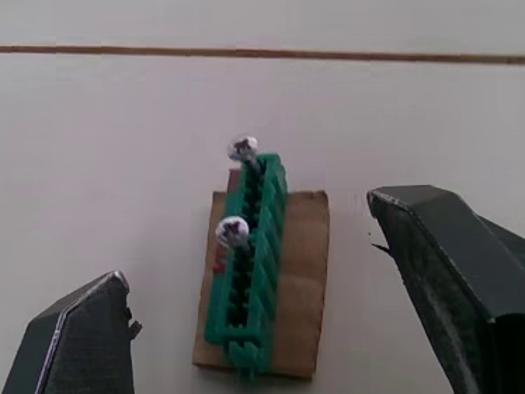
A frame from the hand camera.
Lengthwise, the green terminal block comes in at around 47 mm.
